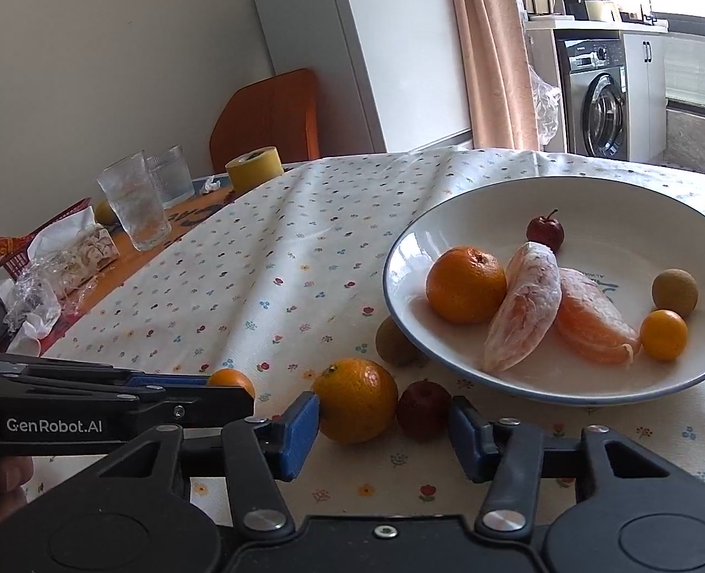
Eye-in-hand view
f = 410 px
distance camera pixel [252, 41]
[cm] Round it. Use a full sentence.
The range from the camera to pixel [252, 41] is 124 cm.
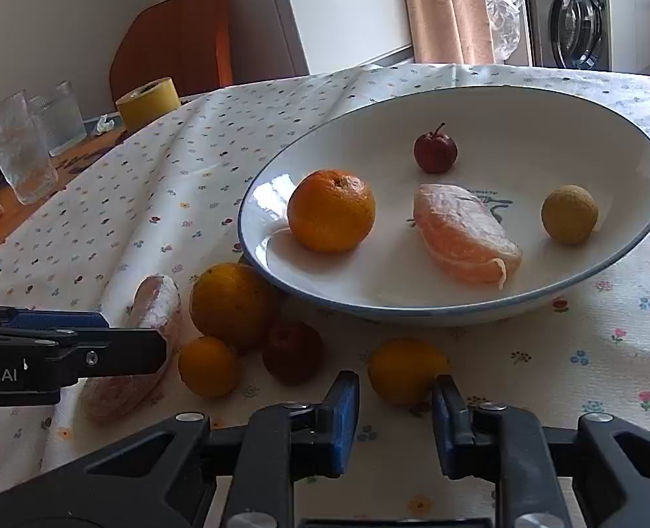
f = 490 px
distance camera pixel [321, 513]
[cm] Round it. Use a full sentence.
The range from the camera to pixel [321, 513] is 15 cm.
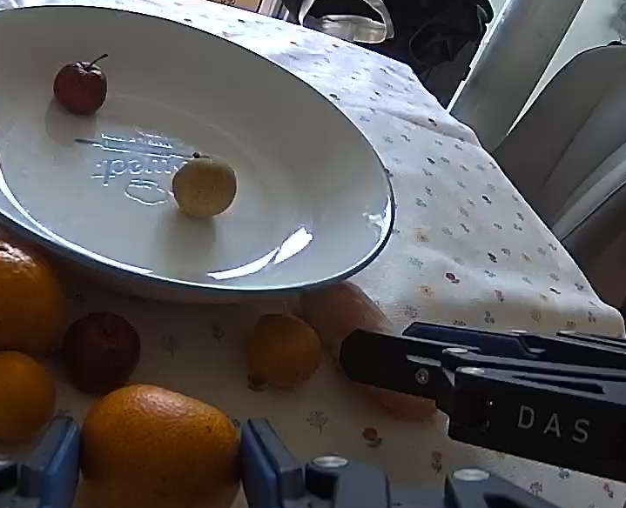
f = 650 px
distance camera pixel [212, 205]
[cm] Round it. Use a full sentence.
The range from the camera to pixel [212, 205] is 27 cm.
